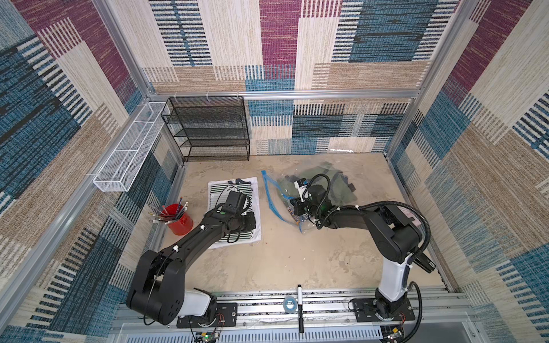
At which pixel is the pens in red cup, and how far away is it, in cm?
(166, 217), 88.5 cm
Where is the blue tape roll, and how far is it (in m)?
(288, 311), 0.756 m
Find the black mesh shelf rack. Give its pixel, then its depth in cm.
(203, 128), 112.2 cm
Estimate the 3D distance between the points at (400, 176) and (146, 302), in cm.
120.9
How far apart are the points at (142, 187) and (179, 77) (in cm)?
48.4
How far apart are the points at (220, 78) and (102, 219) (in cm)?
67.9
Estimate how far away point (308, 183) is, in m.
0.874
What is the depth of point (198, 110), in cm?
104.4
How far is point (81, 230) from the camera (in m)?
0.627
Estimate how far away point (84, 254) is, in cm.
64.0
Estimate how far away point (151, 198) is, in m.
0.983
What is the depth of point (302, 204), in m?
0.877
